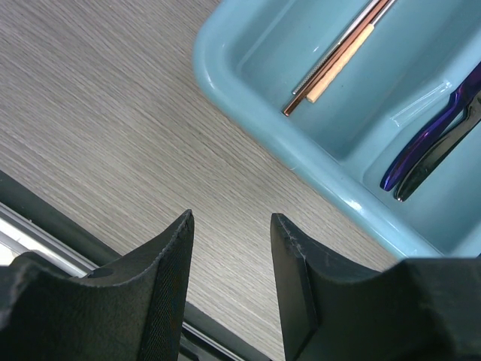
Left or right: where is the chopstick at x=378, y=10 relative to the jaws?
(1) left
(2) right
2

Is the gripper going to be short of the chopstick at x=378, y=10 even after moving 400 mm in the direction it points?
(1) Yes
(2) No
2

